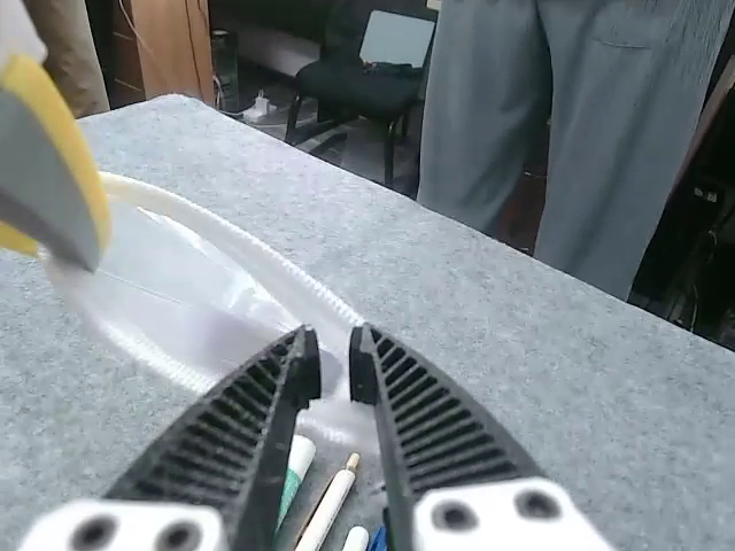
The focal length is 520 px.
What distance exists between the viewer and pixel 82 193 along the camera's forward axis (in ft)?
0.410

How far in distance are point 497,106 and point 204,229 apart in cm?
70.3

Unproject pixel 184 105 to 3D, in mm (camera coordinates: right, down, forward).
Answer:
(-245, -229, 728)

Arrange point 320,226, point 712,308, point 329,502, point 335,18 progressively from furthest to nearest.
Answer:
point 335,18 → point 712,308 → point 320,226 → point 329,502

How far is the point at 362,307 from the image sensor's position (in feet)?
1.448

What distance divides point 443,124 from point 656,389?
21.51 inches

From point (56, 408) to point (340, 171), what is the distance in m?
0.402

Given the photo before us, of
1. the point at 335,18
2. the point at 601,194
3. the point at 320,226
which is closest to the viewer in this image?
the point at 320,226

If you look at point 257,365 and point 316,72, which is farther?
point 316,72

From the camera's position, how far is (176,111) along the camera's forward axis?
0.707 meters

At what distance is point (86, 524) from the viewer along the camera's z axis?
71 millimetres

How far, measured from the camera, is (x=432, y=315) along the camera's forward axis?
1.460 feet

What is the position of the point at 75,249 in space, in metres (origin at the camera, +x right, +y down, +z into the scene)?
(-0.074, -0.005, 0.135)

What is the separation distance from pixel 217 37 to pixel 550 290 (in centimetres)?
171.9

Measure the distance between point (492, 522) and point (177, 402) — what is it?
12.08 inches

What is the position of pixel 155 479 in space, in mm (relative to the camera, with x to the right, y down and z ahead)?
(-33, 34, 84)

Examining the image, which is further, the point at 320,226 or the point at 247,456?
the point at 320,226

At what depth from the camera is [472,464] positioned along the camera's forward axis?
0.292 feet

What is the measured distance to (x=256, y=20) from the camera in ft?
6.353

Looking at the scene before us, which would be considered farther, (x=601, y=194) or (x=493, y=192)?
(x=493, y=192)

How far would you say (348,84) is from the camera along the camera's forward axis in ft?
4.995

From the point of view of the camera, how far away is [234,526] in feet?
0.251

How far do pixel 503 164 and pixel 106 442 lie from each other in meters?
0.701
